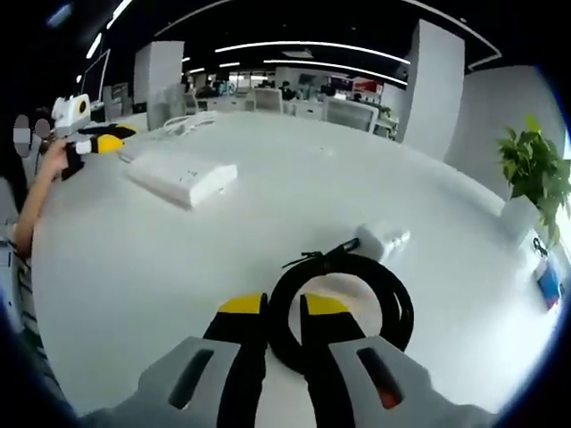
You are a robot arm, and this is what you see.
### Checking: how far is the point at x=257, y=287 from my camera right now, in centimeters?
14.2 centimeters

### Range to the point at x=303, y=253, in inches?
7.0 inches

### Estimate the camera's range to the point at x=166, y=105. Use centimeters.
309.8 centimeters

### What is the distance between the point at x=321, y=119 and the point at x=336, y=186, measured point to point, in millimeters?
1338 millimeters

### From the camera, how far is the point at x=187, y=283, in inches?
5.2 inches

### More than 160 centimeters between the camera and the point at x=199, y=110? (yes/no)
yes

